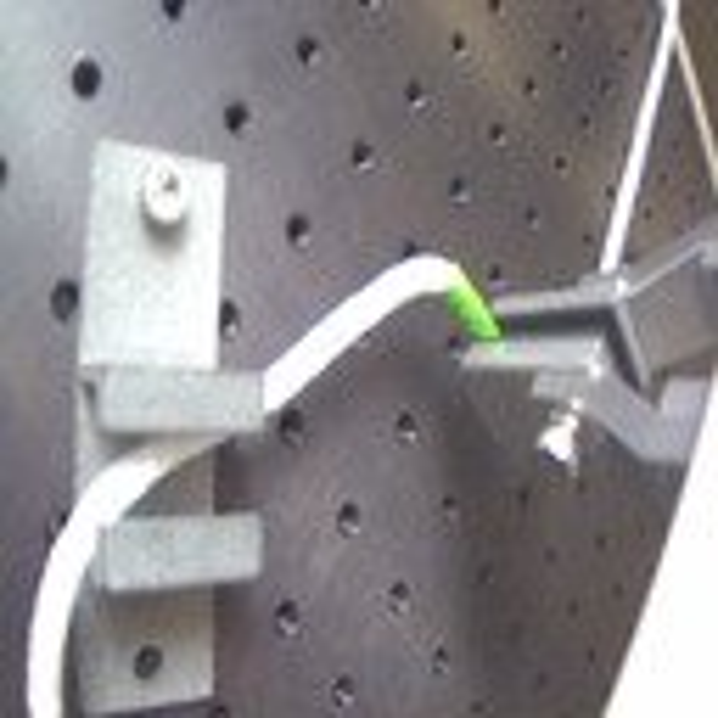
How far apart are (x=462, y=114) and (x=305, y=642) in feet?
0.40

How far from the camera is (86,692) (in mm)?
104

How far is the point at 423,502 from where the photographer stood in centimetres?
16.2

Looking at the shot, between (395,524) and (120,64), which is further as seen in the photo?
(395,524)

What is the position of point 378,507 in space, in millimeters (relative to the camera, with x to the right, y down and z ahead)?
(4, 28, 153)

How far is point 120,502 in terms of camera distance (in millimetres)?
95

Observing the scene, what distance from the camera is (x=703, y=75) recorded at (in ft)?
1.12

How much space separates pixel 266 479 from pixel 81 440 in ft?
0.14

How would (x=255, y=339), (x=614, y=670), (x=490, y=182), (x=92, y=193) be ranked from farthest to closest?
(x=614, y=670) > (x=490, y=182) > (x=255, y=339) > (x=92, y=193)

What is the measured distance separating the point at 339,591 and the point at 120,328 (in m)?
0.07

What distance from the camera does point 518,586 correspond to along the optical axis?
0.19m

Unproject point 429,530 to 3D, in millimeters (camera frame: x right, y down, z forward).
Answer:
(18, 35, 164)

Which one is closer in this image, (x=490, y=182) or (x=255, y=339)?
(x=255, y=339)

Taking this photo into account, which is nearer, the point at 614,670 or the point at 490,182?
the point at 490,182

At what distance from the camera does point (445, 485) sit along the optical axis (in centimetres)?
16.7

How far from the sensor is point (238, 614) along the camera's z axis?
12.9cm

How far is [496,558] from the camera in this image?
18.1cm

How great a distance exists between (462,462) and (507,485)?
22 mm

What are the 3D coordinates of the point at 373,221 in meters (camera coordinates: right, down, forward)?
(0.002, -0.028, 0.152)

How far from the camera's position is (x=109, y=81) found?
11.1cm

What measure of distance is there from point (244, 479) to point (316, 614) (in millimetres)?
33

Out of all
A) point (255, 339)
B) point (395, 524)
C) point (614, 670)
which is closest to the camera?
point (255, 339)

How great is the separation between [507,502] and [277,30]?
0.13 m
